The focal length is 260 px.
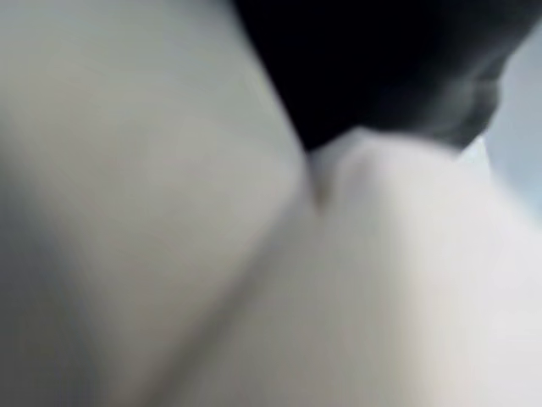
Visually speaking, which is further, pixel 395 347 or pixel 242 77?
pixel 395 347

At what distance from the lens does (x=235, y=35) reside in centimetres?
5.8

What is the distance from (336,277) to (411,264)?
0.075 feet

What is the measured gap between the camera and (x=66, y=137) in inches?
1.73

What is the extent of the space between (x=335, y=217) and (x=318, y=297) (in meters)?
0.02

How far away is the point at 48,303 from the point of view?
4.0 centimetres

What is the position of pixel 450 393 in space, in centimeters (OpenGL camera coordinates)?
(6.9, -7.2, -10.1)

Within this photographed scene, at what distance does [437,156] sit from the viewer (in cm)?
10.7

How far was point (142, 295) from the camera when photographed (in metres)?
0.04

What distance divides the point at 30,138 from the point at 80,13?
2.7 cm

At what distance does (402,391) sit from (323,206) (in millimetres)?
69

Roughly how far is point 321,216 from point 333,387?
0.177 ft

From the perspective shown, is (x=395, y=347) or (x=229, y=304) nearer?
(x=229, y=304)

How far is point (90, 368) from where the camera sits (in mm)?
41

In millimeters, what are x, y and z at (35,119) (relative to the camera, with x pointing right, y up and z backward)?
(-41, 15, -43)

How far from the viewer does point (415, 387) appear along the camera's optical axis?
3.27 inches

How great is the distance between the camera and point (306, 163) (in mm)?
59

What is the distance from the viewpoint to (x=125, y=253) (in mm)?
44

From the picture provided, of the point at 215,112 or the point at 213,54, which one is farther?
the point at 213,54

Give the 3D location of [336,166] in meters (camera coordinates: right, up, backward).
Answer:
(0.015, 0.011, -0.065)
